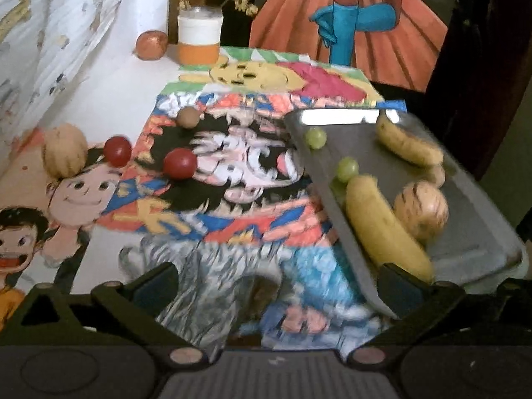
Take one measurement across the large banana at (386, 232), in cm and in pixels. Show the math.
True size ≈ 3.6 cm
Endpoints: (364, 248), (401, 223)
Size in the image = √((401 − 364)² + (248 − 223)²) = 45 px
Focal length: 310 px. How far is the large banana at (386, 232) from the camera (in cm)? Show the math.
Depth = focal length × true size / size in the image = 310 × 3.6 / 45 = 24.8 cm
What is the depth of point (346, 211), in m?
0.278
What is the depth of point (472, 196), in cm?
32.2
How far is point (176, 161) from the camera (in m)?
0.277
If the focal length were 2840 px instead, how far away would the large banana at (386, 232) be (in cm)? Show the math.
Depth = focal length × true size / size in the image = 2840 × 3.6 / 45 = 227.2 cm
